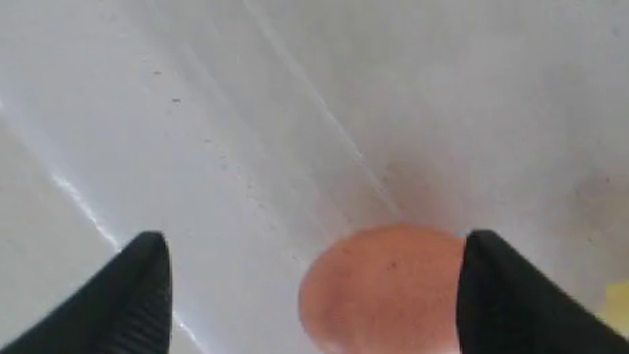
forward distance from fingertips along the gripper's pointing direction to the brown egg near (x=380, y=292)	0.046m
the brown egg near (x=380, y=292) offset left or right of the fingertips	right by 0.016m
